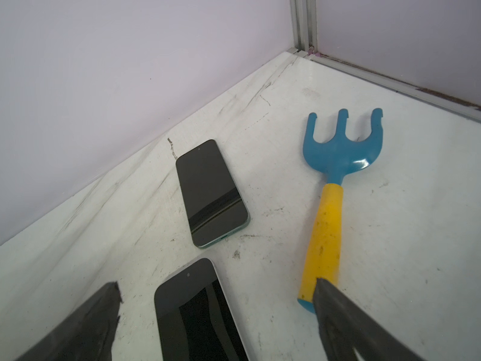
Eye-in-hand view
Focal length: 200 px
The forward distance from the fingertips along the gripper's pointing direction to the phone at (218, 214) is 13.2 centimetres.
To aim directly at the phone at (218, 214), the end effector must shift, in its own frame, down.
